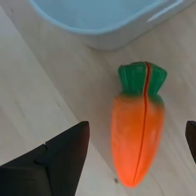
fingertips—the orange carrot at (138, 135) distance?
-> 0.6 centimetres
